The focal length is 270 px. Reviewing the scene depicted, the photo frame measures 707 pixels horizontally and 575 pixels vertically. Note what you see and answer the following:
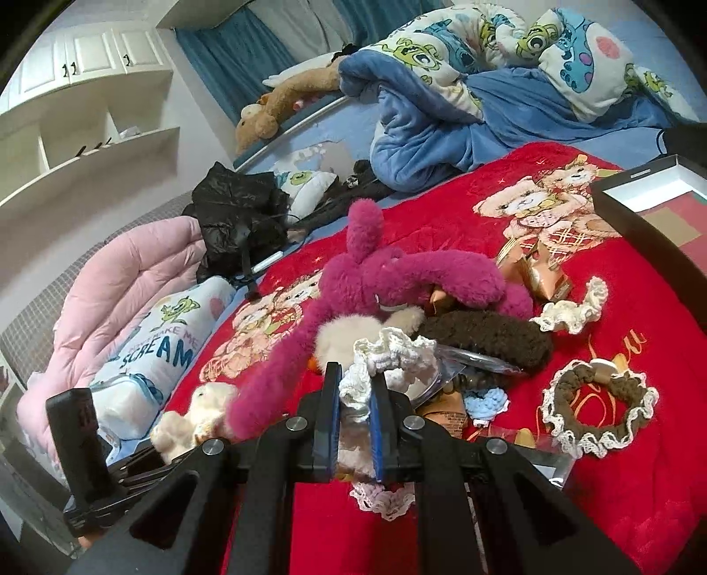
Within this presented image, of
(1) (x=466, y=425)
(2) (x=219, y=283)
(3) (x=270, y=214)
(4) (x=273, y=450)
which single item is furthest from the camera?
(3) (x=270, y=214)

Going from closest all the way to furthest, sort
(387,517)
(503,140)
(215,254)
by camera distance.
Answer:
(387,517), (503,140), (215,254)

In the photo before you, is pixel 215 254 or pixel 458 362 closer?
pixel 458 362

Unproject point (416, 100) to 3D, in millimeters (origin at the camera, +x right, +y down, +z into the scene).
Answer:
(190, -585, 623)

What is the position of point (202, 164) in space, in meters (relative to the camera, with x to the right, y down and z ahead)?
(-0.935, -0.845, 1.362)

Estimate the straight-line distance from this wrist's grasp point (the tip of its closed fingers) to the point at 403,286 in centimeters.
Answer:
10.5

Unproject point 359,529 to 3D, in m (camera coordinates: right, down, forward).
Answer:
(0.004, 0.147, 0.129)

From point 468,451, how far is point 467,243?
33.8 cm

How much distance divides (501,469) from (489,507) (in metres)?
0.01

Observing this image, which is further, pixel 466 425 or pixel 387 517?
pixel 466 425

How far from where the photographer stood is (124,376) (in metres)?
0.41

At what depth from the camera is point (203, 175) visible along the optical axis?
1.40 meters

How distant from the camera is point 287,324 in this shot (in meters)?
0.44

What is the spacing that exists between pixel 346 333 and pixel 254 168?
4.760 ft

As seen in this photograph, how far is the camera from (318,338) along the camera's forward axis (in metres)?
0.21

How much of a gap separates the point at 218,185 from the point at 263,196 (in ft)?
0.84

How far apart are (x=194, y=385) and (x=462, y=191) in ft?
2.19

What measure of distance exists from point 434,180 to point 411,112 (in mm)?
227

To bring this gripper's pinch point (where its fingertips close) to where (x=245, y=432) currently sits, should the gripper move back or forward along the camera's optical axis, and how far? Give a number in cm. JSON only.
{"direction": "forward", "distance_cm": 3.3}

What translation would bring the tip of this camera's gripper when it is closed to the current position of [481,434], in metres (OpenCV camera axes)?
(0.081, 0.049, 0.015)

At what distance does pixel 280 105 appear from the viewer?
1.08m

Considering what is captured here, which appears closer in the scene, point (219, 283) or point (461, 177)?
point (461, 177)

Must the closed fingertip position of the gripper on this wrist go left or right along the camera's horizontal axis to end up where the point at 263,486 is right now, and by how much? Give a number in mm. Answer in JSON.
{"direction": "left", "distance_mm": 22}

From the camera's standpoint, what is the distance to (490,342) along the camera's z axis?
171 millimetres

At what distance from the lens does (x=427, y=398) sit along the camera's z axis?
147mm

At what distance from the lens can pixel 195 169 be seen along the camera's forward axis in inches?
54.49

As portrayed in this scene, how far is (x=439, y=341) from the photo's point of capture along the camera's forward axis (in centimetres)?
20.0
